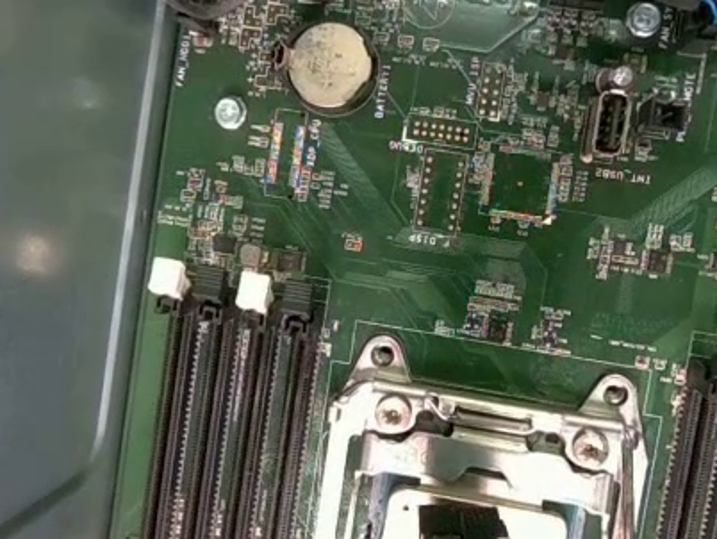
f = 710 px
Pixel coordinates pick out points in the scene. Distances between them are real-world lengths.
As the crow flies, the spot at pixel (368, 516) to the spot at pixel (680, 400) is 7.9 centimeters.
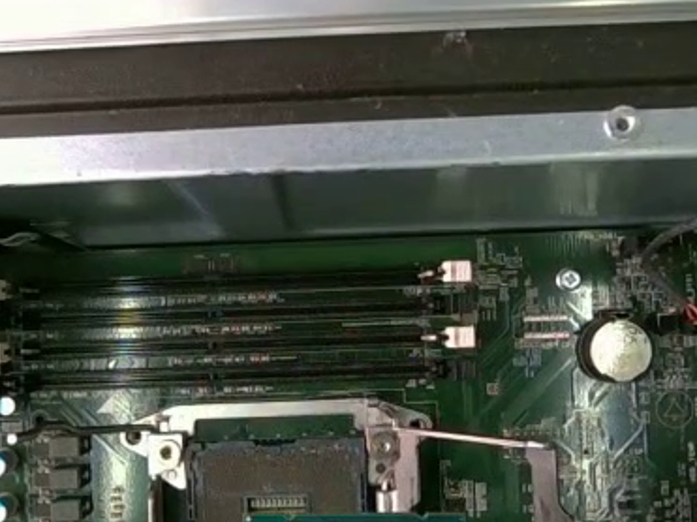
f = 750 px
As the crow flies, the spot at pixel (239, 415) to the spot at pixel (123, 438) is 4.0 centimeters.
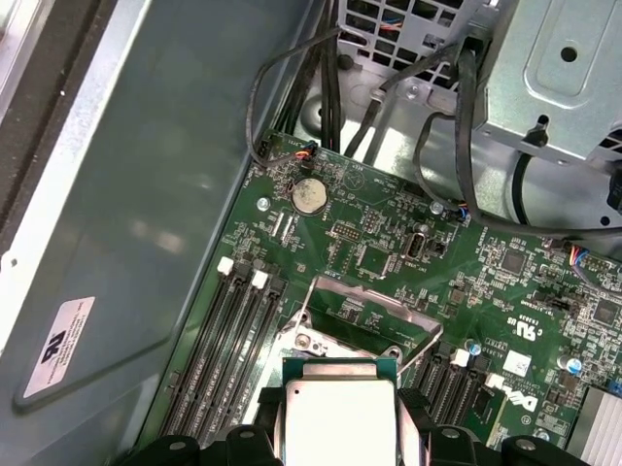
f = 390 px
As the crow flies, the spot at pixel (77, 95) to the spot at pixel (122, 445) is 21.1 centimeters.
